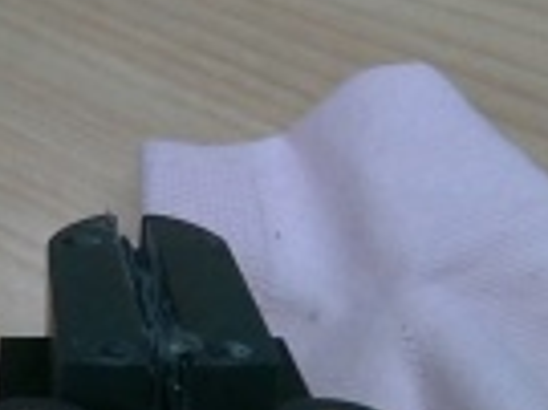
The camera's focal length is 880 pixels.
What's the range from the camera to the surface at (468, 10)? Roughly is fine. Roughly 0.18 m.
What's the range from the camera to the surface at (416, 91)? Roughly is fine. Roughly 0.16 m.
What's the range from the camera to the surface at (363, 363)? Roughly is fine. Roughly 0.11 m.
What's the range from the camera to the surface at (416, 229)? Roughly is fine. Roughly 0.12 m.
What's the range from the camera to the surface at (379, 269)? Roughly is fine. Roughly 0.12 m.
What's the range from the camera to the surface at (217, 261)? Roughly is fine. Roughly 0.10 m.
